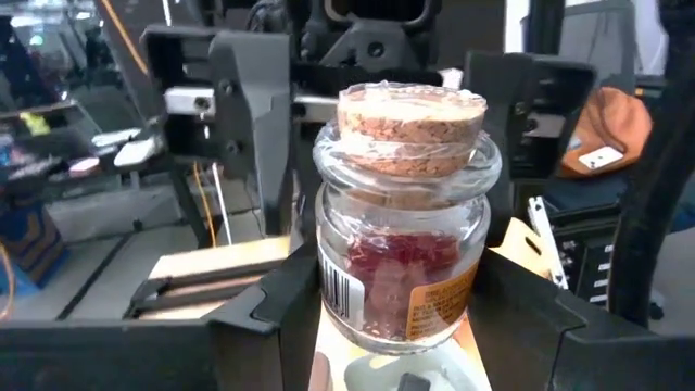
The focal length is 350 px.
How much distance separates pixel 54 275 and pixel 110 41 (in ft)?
5.847

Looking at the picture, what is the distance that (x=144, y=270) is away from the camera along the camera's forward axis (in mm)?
2305

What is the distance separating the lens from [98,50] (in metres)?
2.995

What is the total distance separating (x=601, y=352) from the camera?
50mm

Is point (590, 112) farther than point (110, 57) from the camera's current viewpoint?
No

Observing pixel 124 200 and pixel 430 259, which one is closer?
pixel 430 259

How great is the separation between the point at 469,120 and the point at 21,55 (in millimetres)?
4150

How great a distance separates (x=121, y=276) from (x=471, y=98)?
108.37 inches

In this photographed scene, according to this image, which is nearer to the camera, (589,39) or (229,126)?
(229,126)

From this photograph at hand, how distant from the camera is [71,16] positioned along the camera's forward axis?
2.896 m

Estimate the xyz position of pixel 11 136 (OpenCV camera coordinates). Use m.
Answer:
(-1.916, -0.357, 1.965)

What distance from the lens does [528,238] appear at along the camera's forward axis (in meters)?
0.575

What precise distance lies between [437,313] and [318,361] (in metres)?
0.392

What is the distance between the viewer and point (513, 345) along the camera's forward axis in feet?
0.239

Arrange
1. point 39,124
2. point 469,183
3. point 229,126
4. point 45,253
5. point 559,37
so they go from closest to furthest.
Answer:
point 469,183 < point 229,126 < point 559,37 < point 39,124 < point 45,253

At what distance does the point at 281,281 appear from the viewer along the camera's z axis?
0.250ft

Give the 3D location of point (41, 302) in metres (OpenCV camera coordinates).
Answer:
(-1.930, 0.643, 2.172)

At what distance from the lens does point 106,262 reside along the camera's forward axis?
2.462 m

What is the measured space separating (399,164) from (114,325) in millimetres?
48

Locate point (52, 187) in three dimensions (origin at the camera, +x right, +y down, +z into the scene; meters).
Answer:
(-1.480, -0.060, 1.725)

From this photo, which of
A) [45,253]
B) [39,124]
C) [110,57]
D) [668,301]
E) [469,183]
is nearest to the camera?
[469,183]

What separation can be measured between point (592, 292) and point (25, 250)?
302.5 cm

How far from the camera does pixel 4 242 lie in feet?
6.957
